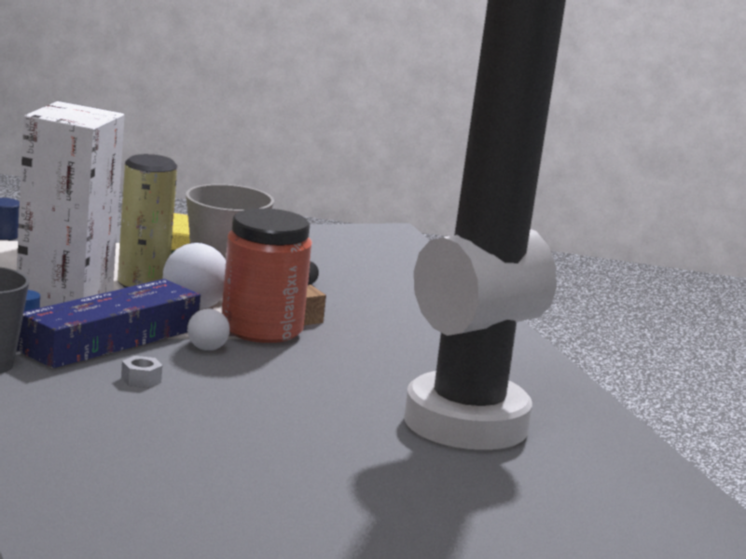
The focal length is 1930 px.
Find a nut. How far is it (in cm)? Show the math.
Location: (142, 372)
Opposite edges: (121, 371), (161, 371)
Span in the image = 161 - 121 = 40 px
Actual span ≈ 3.6 cm
Distance from the camera = focal length × actual span / span in the image = 1930 × 3.6 / 40 = 173.7 cm
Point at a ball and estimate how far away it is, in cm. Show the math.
Location: (208, 329)
Opposite edges: (187, 329), (228, 329)
Span in the image = 228 - 187 = 41 px
Actual span ≈ 3.9 cm
Distance from the camera = focal length × actual span / span in the image = 1930 × 3.9 / 41 = 183.6 cm
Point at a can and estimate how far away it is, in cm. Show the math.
Location: (146, 218)
Opposite edges: (121, 219), (173, 223)
Span in the image = √((173 - 121)² + (223 - 219)²) = 52 px
Actual span ≈ 5.2 cm
Distance from the camera = focal length × actual span / span in the image = 1930 × 5.2 / 52 = 193.0 cm
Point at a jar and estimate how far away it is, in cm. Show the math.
Location: (267, 275)
Opposite edges: (261, 342), (272, 208)
Span in the image = √((272 - 261)² + (342 - 208)²) = 134 px
Actual span ≈ 13.2 cm
Distance from the camera = focal length × actual span / span in the image = 1930 × 13.2 / 134 = 190.1 cm
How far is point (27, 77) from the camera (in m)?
5.03
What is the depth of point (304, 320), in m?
1.93
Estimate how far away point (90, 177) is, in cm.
181.4
